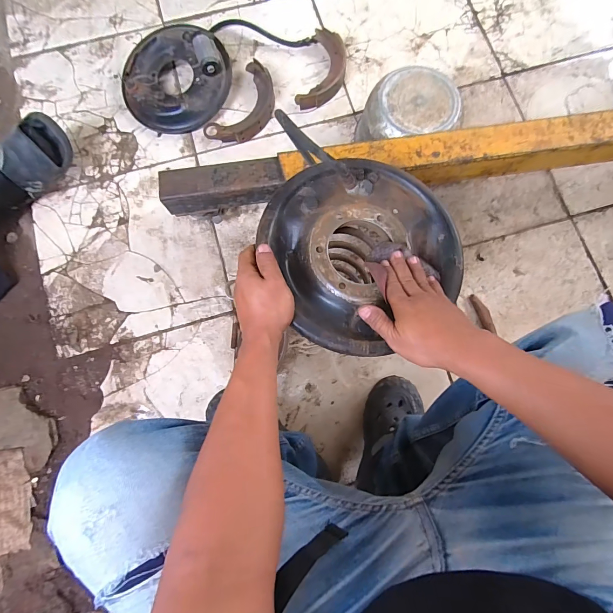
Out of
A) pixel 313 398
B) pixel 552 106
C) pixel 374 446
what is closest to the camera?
pixel 374 446

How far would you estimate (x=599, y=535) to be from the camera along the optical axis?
1.065 ft

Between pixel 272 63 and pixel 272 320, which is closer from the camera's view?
pixel 272 320

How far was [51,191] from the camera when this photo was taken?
778mm

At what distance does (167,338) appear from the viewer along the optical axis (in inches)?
29.03

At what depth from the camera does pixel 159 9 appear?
888 mm

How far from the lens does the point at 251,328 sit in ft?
1.228

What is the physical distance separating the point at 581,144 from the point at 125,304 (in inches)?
38.14

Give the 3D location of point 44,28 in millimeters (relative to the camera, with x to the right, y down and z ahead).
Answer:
(-672, -714, 868)

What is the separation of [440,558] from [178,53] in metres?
1.081

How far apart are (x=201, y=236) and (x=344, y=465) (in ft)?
1.919

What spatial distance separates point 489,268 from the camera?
0.768 m

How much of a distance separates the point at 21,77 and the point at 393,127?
36.42 inches

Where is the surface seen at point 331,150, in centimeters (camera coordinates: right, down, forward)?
(4.7, -29.3, 63.4)

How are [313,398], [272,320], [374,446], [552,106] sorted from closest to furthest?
[272,320] < [374,446] < [313,398] < [552,106]

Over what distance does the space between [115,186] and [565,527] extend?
99.0cm

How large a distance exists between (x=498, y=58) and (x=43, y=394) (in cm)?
133.9

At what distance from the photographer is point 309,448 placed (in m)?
0.586

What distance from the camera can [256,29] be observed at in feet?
2.878

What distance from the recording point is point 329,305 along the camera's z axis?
440mm

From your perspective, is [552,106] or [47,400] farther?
[552,106]

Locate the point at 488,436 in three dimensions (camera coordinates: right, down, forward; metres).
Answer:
(0.198, 0.142, 0.369)

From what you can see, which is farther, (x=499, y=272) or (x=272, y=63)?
(x=272, y=63)
